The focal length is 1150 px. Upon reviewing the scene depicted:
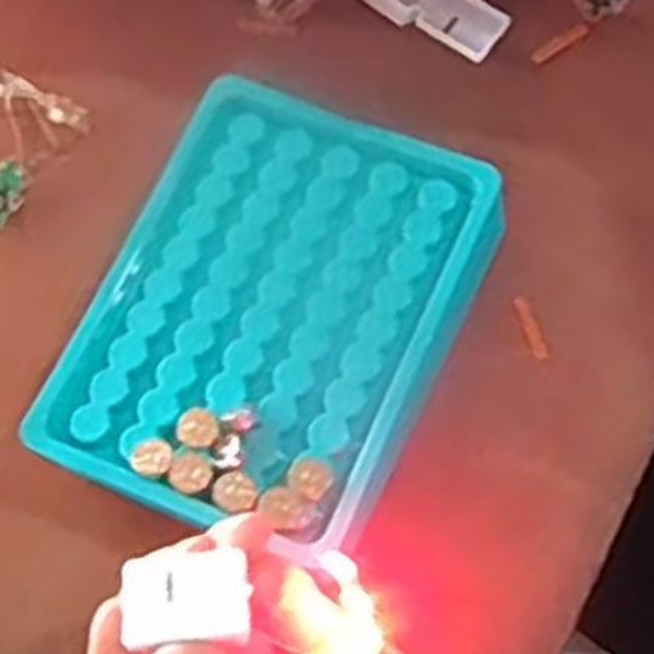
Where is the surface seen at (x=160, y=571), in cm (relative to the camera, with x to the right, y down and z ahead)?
(-3.7, 5.4, 25.1)

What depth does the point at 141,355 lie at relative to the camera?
334 millimetres

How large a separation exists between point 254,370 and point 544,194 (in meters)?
0.118

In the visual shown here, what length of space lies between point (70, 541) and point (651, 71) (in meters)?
0.246

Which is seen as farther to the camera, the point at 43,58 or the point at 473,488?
the point at 43,58

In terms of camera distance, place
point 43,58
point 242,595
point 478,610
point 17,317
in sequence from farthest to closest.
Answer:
point 43,58 > point 17,317 > point 478,610 > point 242,595

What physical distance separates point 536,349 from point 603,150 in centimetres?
7.4

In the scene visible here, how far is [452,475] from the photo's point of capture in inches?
13.37

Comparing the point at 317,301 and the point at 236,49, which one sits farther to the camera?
the point at 236,49

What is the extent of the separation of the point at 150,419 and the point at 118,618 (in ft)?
0.284

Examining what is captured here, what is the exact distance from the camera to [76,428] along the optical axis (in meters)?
0.324

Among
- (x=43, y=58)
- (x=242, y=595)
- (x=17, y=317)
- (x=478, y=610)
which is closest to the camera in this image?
(x=242, y=595)

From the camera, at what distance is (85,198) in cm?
39.4

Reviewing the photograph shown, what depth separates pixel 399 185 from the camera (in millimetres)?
348

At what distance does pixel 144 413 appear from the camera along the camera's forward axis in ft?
1.067

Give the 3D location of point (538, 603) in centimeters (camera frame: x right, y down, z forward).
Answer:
(6.1, 8.0, 32.7)

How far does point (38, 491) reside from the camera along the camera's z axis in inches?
13.79

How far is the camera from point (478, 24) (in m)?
0.401

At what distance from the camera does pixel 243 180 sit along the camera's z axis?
1.154 feet

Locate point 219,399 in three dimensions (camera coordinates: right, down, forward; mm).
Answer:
(-30, 21, 325)

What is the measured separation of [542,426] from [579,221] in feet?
0.231

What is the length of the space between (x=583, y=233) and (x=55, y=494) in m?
0.186

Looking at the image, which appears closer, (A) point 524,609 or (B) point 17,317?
(A) point 524,609
